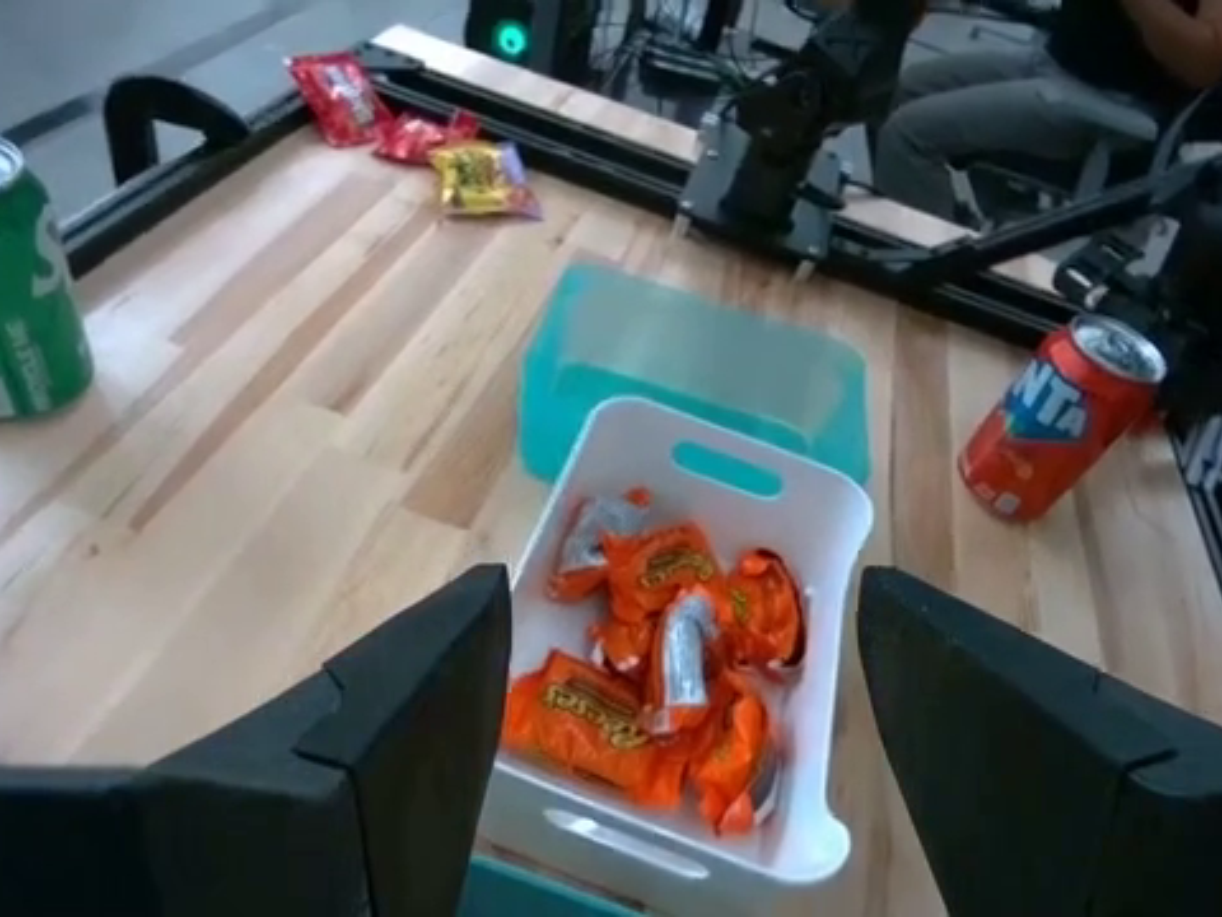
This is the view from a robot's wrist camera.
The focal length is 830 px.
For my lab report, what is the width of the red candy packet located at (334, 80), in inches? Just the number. 2.1
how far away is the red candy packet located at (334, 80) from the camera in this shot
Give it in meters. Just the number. 0.656
